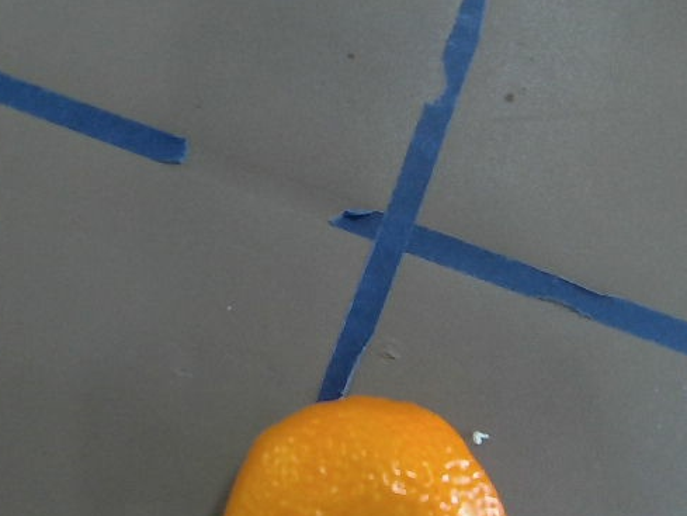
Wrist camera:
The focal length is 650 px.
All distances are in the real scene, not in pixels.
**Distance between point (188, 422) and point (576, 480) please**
11.7 cm

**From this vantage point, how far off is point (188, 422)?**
19.3 cm

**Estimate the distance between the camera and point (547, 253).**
20.7 cm

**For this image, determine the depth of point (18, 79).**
21.1 cm

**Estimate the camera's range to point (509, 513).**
19.2 cm

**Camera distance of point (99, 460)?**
19.0 cm

